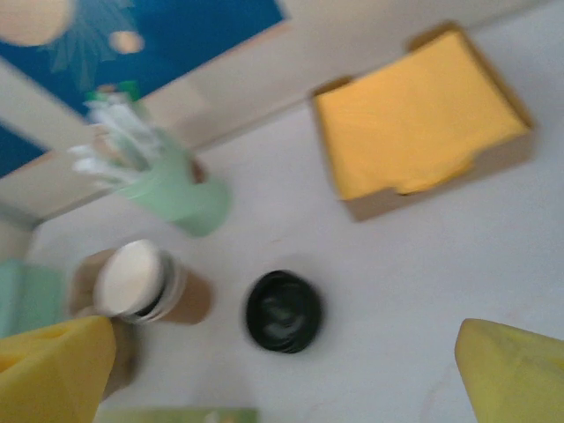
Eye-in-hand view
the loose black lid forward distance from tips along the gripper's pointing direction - 9.2in
